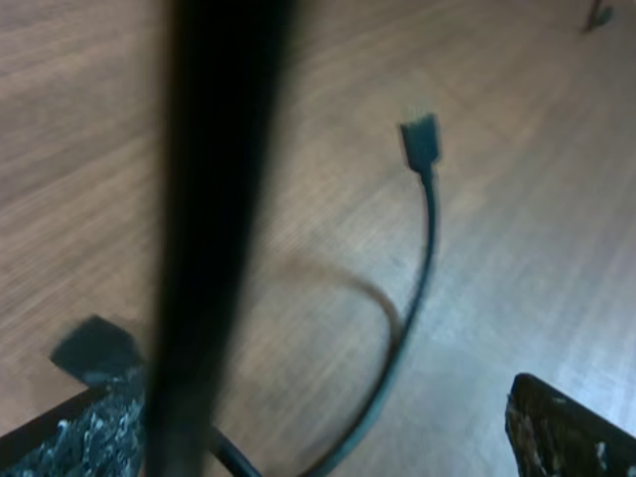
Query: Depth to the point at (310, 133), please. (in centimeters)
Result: Maybe 25.3 centimeters.
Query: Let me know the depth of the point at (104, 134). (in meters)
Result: Estimated at 0.212 meters.
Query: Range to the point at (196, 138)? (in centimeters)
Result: Estimated at 22.7 centimeters.
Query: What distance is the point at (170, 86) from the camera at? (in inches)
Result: The depth is 9.5 inches.
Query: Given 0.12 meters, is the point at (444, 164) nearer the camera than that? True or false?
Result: False.
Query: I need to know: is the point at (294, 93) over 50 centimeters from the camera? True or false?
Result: False.
